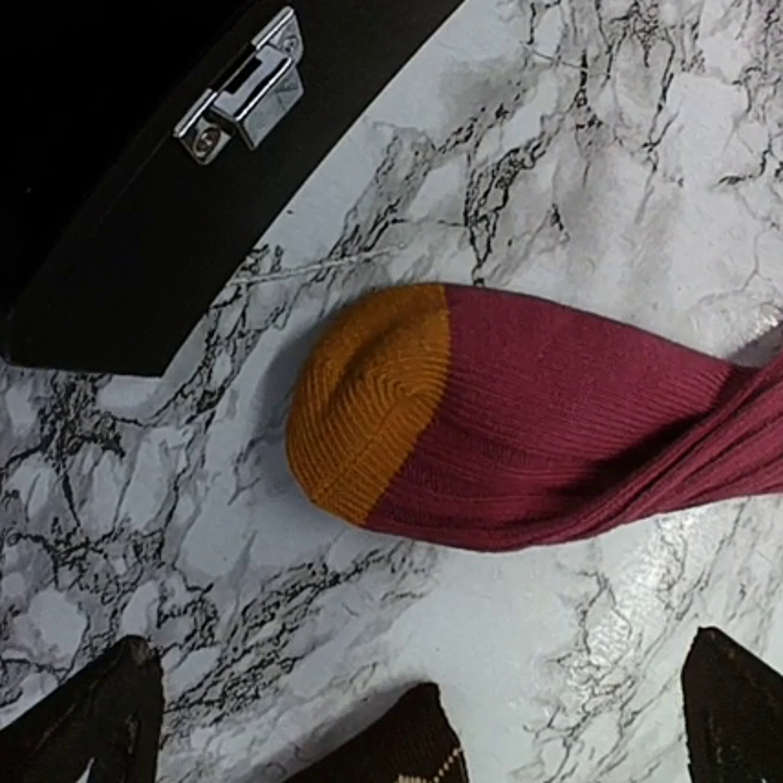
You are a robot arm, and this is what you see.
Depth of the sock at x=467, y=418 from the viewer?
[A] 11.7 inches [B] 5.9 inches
[B]
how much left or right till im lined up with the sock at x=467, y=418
right by 0.4 inches
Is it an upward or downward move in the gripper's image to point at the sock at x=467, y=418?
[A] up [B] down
[A]
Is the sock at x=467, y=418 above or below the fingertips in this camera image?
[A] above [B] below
[A]
